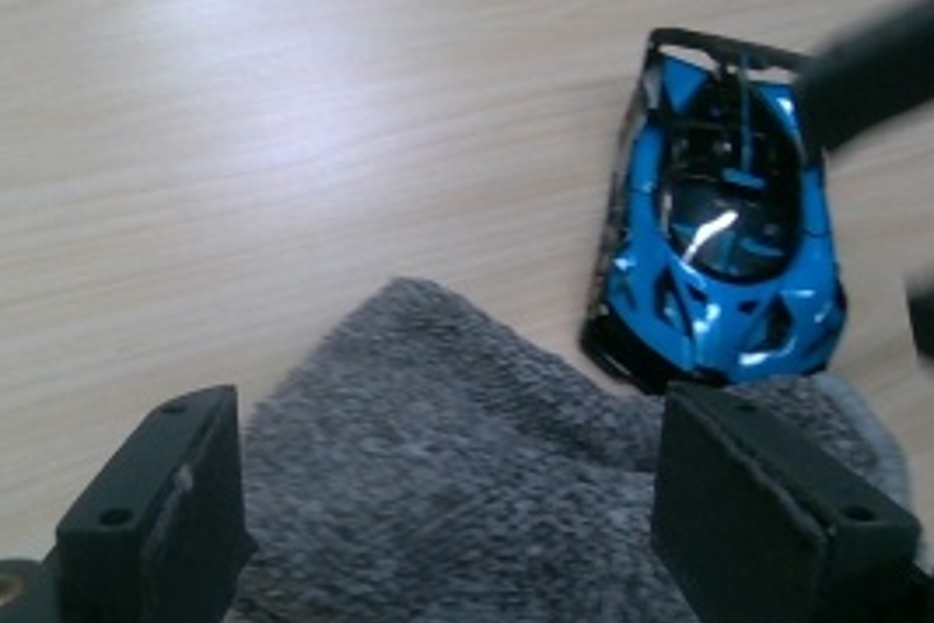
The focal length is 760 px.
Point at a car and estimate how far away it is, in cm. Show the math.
Pixel: (715, 313)
Opposite edges: (611, 199), (830, 242)
Apparent size = sqrt((830 - 611)**2 + (242 - 199)**2) = 223 px
Physical size ~ 6.4 cm
Depth = focal length * physical size / apparent size = 760 * 6.4 / 223 = 21.8 cm
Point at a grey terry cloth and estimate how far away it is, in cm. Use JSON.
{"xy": [456, 582], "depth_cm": 16.2}
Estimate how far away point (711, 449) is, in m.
0.088
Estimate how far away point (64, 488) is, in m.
0.185
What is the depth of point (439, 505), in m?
0.171
